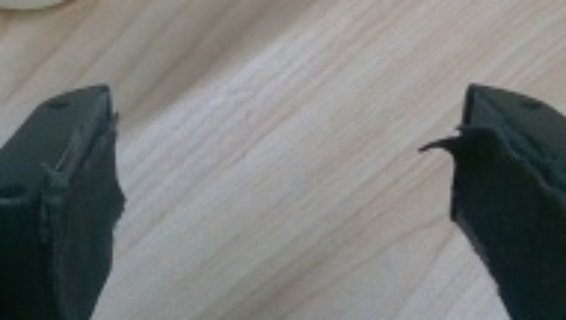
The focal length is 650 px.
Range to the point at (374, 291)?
approximately 6.4 inches
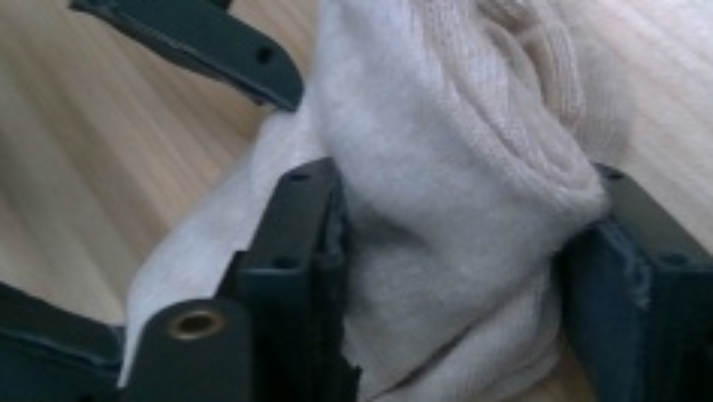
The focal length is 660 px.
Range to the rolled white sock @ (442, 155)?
approximately 2.8 inches
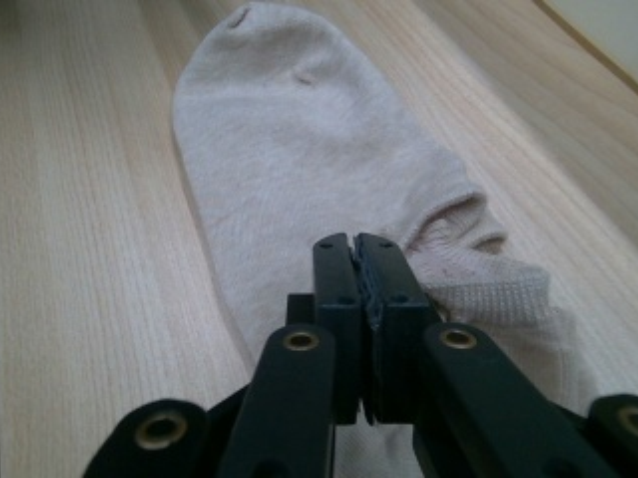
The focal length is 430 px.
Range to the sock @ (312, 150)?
approximately 6.3 inches
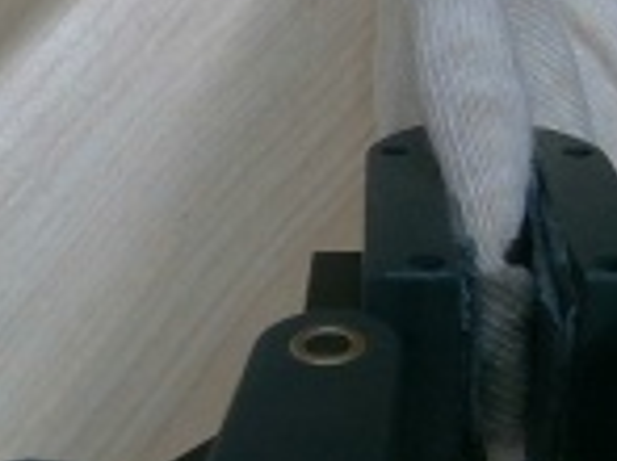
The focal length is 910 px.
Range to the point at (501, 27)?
approximately 4.9 inches
